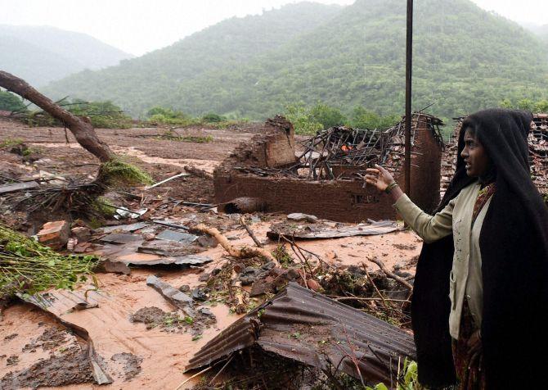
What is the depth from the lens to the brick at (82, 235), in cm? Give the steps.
Edge pixels: (70, 234), (92, 234)
Real size parallel to the image plane ≈ 36.1 cm
Size in the image = 92 - 70 = 22 px
Focal length ≈ 440 px
Distance = focal length * real size / size in the image = 440 * 36.1 / 22 = 722.0 cm
